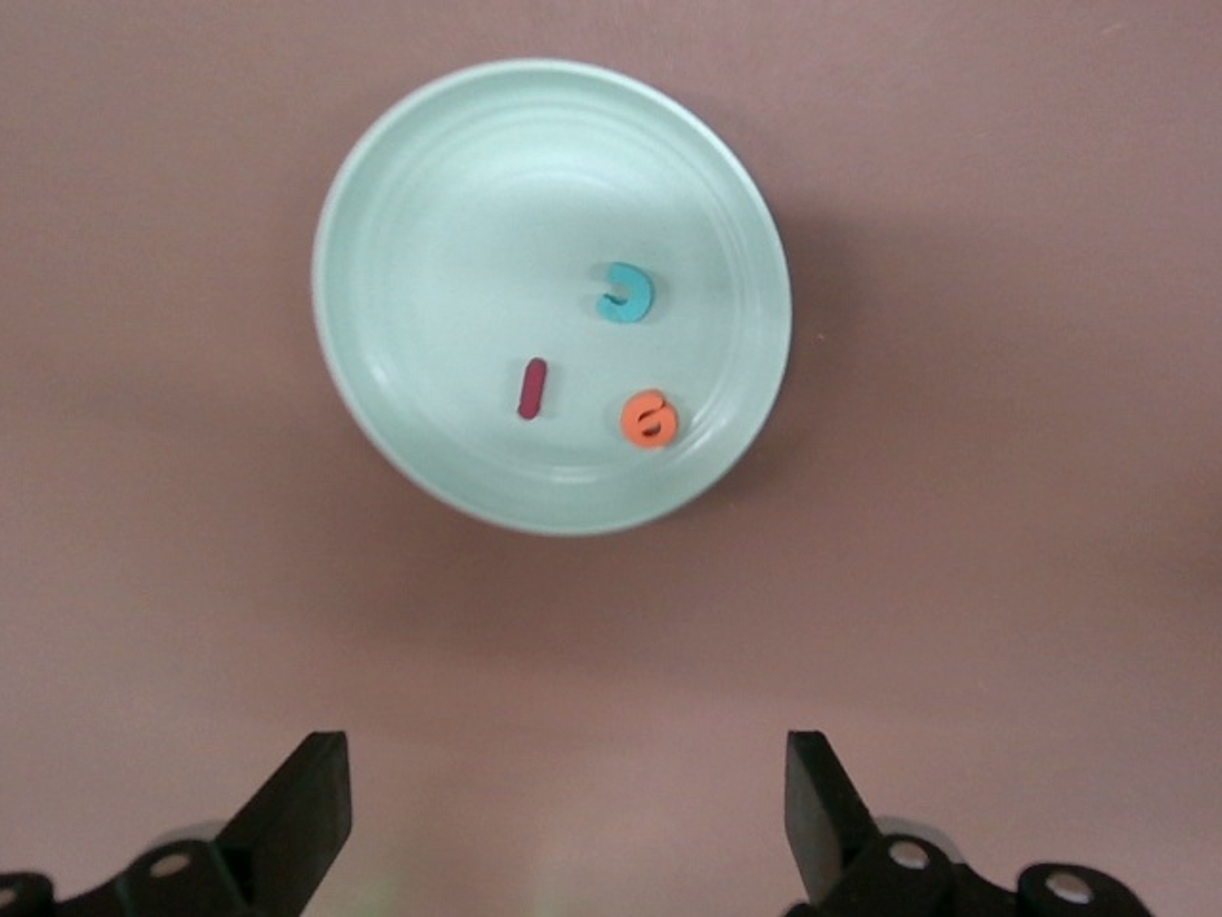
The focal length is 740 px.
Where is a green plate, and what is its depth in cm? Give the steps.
Position in the image: (384, 191)
Edges: (333, 187), (772, 407)
Span in pixels = √((772 − 333)² + (407 − 187)²) = 491 px
True span ≈ 19.8 cm
Distance from the camera = focal length × true span ÷ span in pixels = 740 × 19.8 ÷ 491 = 29.8 cm
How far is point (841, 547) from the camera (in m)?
0.371
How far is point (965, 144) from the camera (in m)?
0.286
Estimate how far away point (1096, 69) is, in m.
0.272
